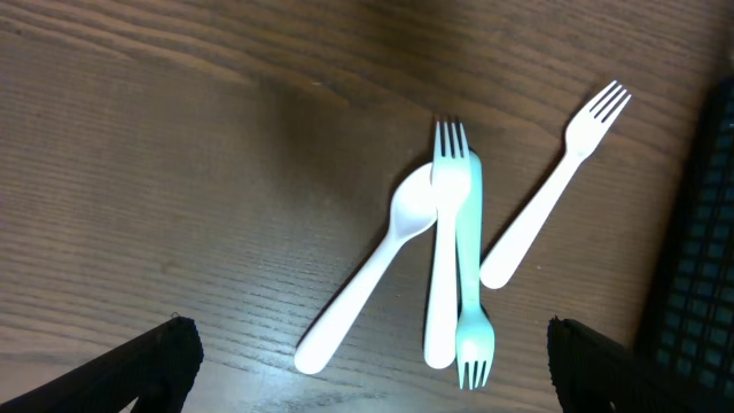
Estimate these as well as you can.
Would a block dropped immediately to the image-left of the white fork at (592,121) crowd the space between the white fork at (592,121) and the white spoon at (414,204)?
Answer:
Yes.
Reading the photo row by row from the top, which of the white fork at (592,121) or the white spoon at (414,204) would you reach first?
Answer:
The white fork.
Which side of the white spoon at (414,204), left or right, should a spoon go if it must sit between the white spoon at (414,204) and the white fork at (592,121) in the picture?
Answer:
Right.
